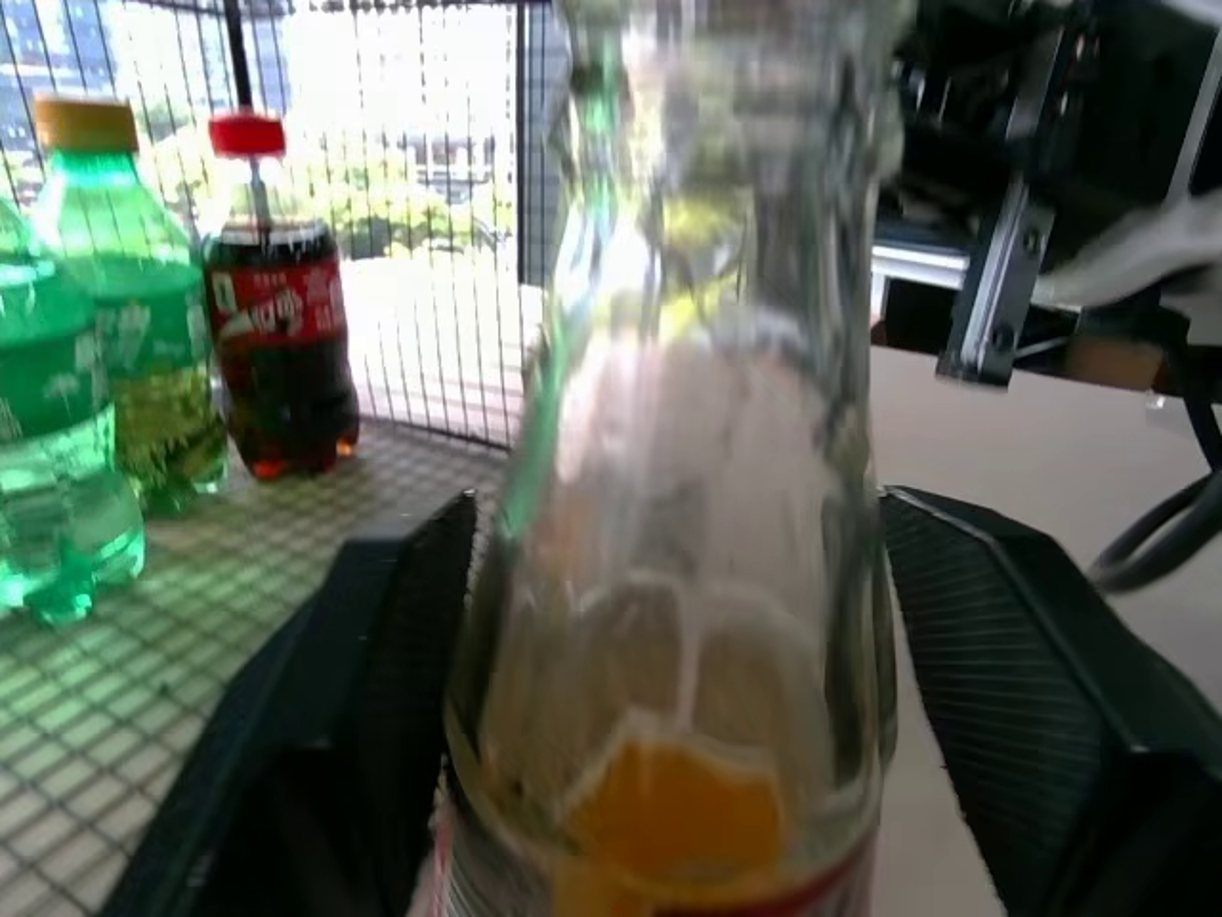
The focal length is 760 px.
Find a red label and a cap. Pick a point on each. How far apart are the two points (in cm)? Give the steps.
Red label: at (270, 304), depth ≈ 31.1 cm
Cap: at (86, 125), depth ≈ 25.6 cm
Offset across the image ≈ 6.4 cm
Depth offset = 31.1 - 25.6 = 5.5 cm
Straight-line distance = √(offset across the image² + depth offset²) = √(6.4² + 5.5²) = 8.4 cm
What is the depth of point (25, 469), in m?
0.224
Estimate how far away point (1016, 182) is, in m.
0.150
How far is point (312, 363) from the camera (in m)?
0.333
